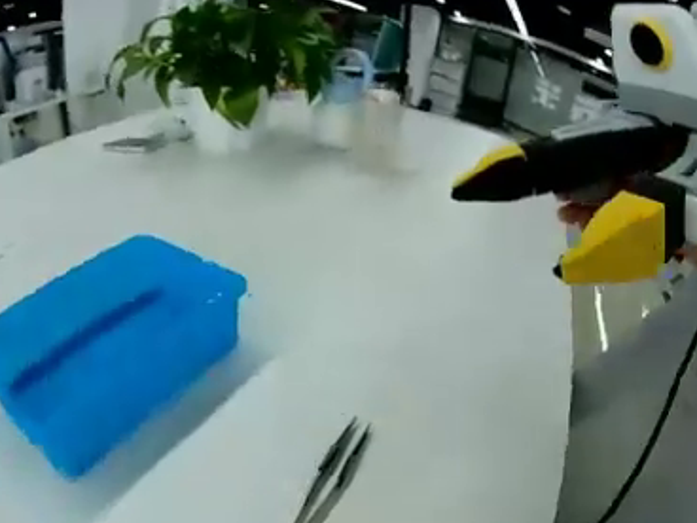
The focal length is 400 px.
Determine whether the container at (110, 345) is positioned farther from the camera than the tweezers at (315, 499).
yes
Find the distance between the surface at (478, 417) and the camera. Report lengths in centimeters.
25.6 cm
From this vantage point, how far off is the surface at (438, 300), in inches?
14.7 in
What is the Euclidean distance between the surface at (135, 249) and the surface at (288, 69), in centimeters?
47.0 cm
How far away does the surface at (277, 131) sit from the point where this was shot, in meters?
0.888 m
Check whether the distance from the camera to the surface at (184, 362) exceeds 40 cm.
no
